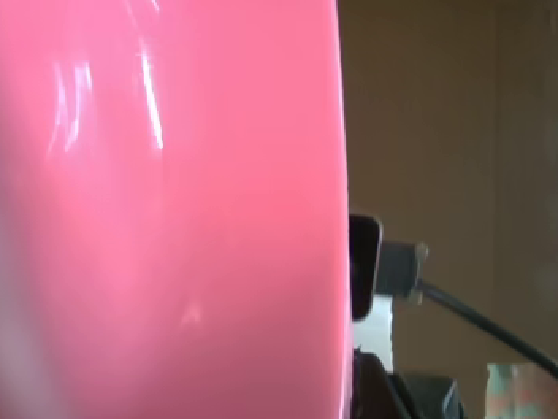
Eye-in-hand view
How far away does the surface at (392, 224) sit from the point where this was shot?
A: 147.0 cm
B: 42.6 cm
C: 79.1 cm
C
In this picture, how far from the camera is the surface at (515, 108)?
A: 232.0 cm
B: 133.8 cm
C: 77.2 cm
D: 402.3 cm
C
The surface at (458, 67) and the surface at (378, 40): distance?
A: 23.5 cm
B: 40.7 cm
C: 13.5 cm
C
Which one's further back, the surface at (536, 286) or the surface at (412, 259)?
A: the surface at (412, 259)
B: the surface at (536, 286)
B
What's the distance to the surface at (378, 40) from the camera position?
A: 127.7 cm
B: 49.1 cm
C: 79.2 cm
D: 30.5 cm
C
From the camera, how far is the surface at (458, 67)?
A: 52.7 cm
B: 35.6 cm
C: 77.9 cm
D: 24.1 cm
C
